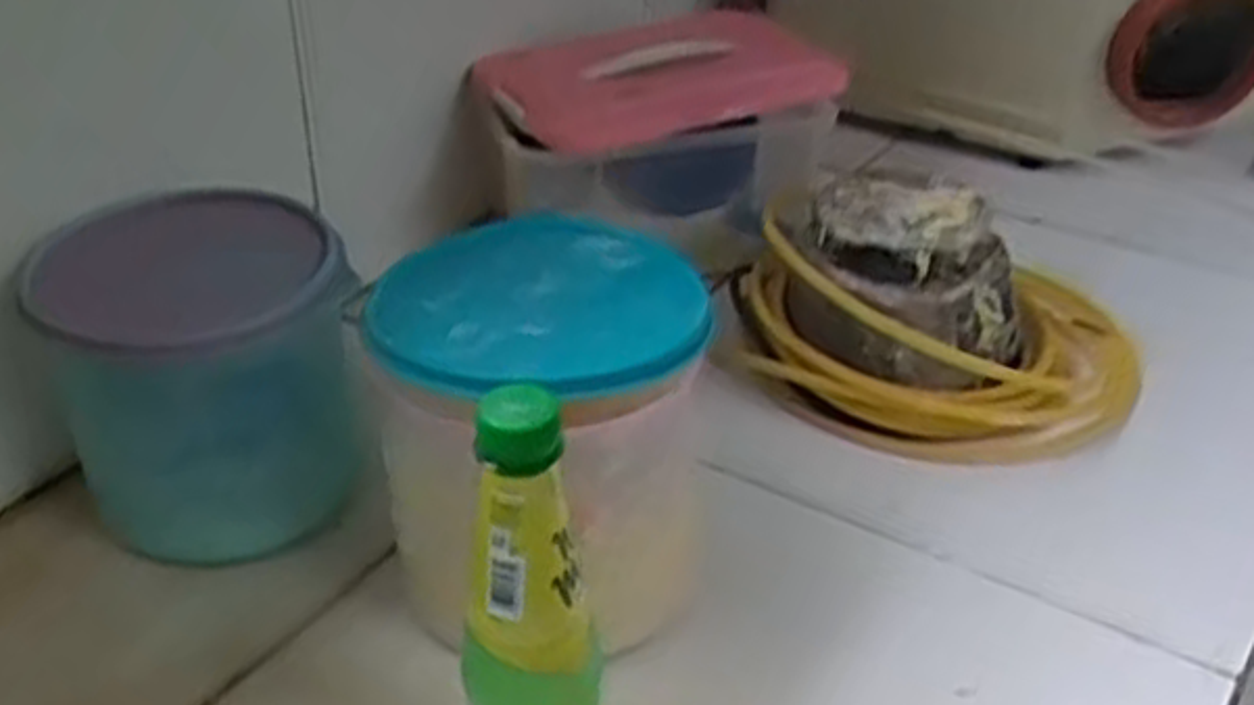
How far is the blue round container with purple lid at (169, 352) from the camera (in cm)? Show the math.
Edge pixels: (194, 188), (194, 564)
Real span ≈ 20.8 cm
Span in the image = 564 - 188 = 376 px
Focal length ≈ 1330 px
Distance from the camera = focal length * real span / span in the image = 1330 * 20.8 / 376 = 73.6 cm
